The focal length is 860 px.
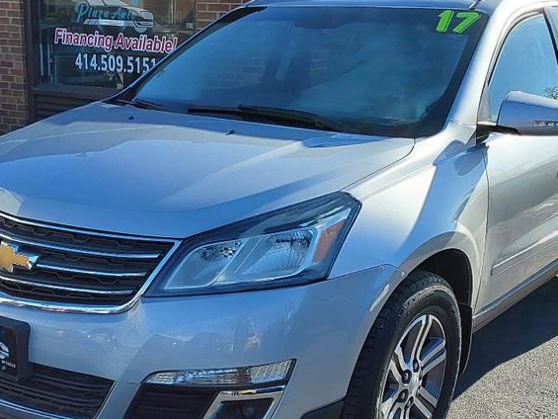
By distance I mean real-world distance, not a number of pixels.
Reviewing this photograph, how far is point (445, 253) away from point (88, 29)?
685 centimetres

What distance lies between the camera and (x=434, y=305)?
3187 mm

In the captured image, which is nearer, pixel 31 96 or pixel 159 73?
pixel 159 73

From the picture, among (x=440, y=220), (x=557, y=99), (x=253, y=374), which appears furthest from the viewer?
(x=557, y=99)

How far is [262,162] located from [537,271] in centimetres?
193

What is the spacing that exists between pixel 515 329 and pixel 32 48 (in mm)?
6470

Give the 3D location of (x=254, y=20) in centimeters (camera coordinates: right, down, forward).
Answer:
(-13, -97, 449)

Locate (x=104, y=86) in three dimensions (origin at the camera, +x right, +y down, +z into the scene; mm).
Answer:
(-1883, -1321, 9217)

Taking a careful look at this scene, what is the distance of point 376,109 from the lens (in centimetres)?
366

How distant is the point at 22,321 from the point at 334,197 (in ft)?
3.61

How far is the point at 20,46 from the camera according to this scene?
9438 mm

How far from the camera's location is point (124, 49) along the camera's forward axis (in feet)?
30.0

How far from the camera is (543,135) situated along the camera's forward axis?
365 cm

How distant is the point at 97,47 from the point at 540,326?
19.2ft

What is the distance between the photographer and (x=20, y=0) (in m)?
9.35

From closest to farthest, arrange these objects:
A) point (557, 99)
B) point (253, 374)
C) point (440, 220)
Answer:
point (253, 374) < point (440, 220) < point (557, 99)

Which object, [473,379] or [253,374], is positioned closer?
[253,374]

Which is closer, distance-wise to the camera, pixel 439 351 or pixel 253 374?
pixel 253 374

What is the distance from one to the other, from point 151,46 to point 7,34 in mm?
1760

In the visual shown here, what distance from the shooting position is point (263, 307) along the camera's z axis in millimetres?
2562

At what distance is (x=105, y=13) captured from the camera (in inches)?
360

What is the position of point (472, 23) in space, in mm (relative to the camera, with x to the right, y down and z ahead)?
(850, -817, 3900)

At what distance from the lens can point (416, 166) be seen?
10.4ft
